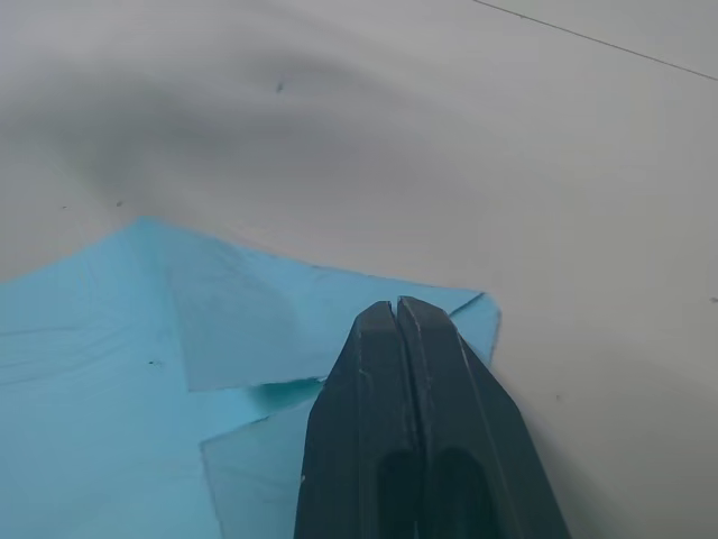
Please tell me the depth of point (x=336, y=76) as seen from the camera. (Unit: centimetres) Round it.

approximately 17 cm

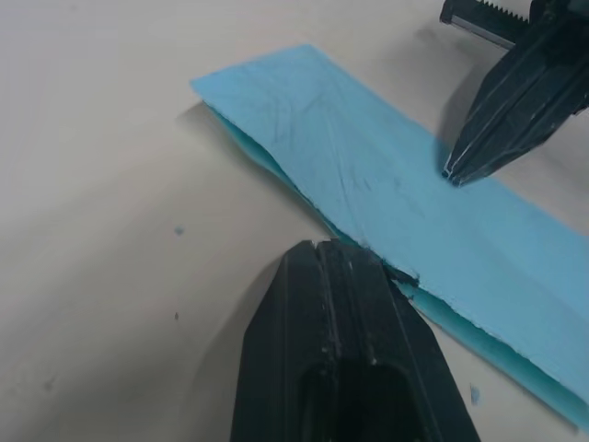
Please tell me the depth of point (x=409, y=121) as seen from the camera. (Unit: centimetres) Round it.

approximately 14 cm

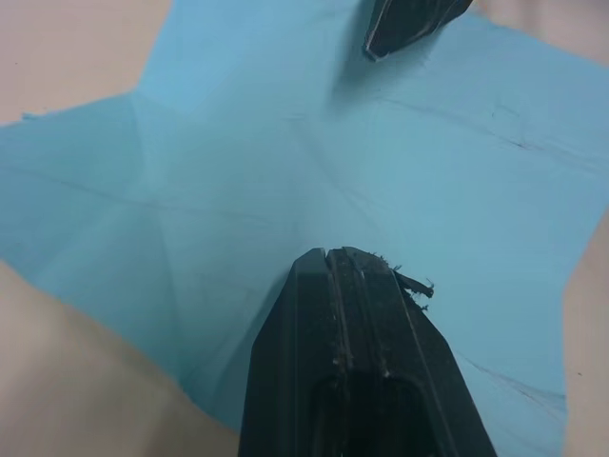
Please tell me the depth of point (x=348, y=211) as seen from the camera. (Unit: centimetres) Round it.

approximately 10 cm

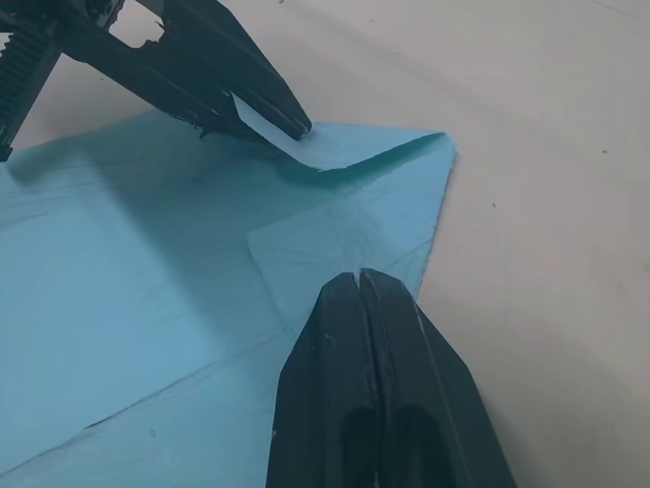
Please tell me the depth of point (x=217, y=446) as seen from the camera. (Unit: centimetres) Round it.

approximately 8 cm

